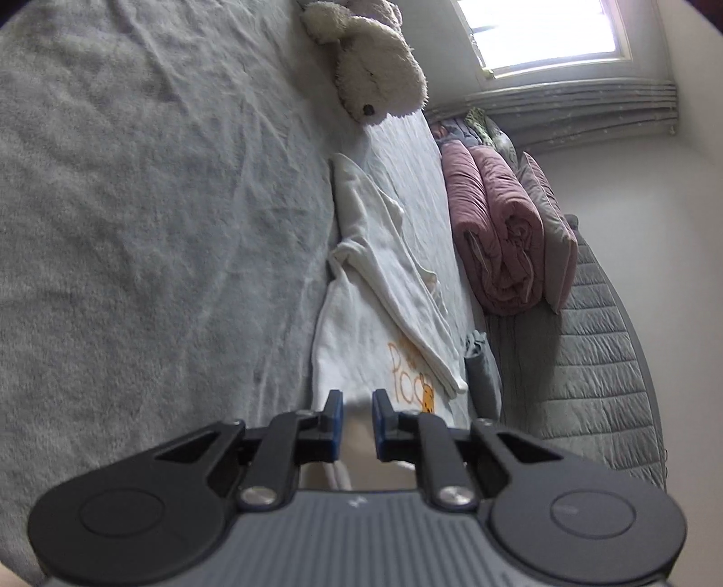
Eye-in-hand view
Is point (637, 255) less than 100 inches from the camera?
yep

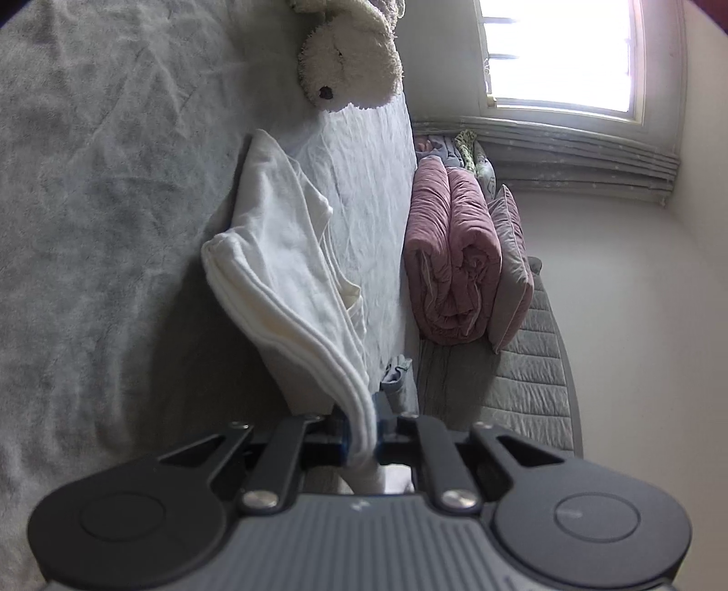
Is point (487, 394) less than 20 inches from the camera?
nope

